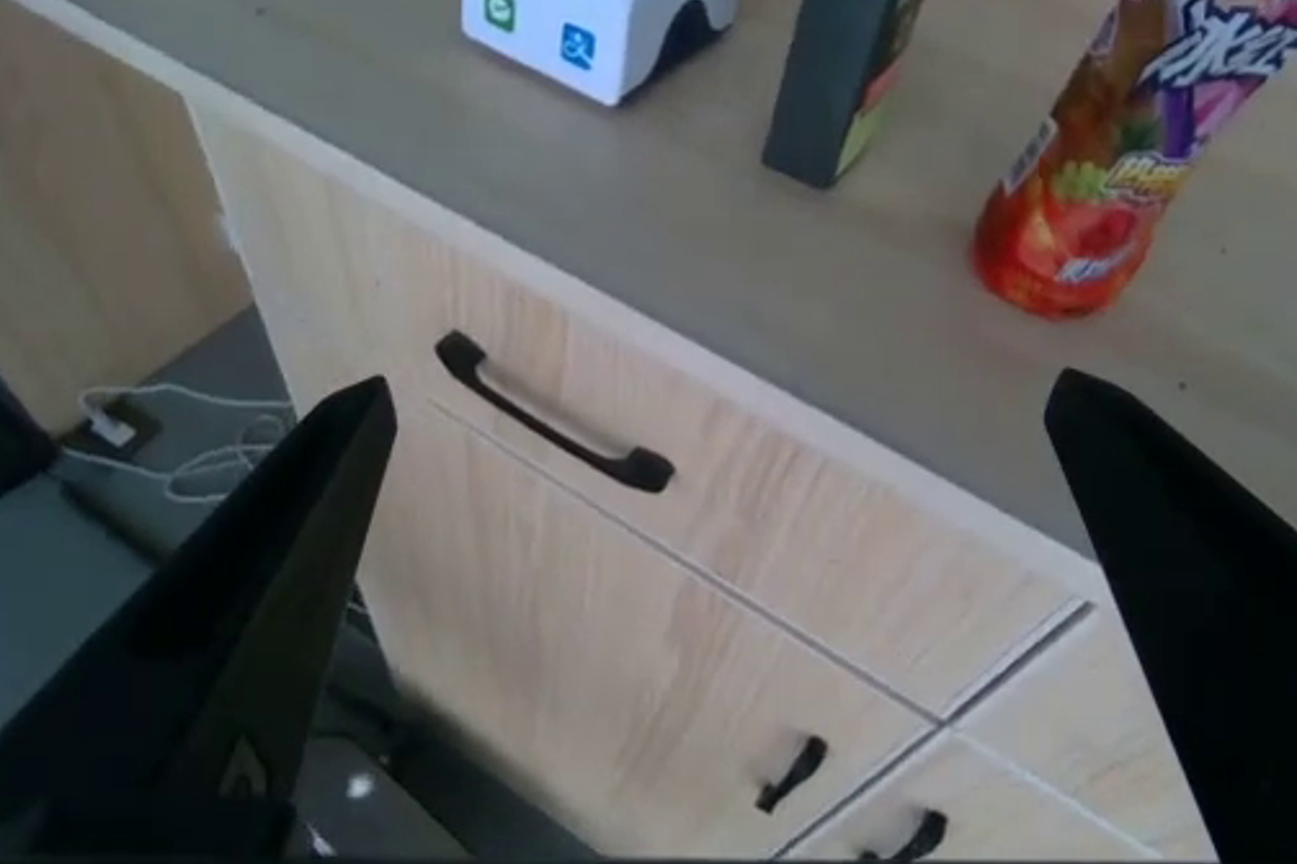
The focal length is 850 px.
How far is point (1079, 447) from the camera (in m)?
0.117
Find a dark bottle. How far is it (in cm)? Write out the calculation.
Position in the image: (844, 76)
Edges: (790, 52), (885, 84)
Apparent span = √((885 - 790)² + (84 - 52)²) = 100 px
True span ≈ 4.2 cm
Distance from the camera = focal length × true span / apparent span = 850 × 4.2 / 100 = 35.7 cm
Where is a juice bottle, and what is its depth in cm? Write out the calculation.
Position in the image: (1120, 150)
Edges: (1078, 60), (1202, 153)
Apparent span = √((1202 - 1078)² + (153 - 60)²) = 155 px
True span ≈ 4.8 cm
Distance from the camera = focal length × true span / apparent span = 850 × 4.8 / 155 = 26.3 cm
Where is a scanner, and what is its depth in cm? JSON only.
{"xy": [589, 19], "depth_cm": 35.8}
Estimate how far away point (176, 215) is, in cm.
127.2
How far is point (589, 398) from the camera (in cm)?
36.2
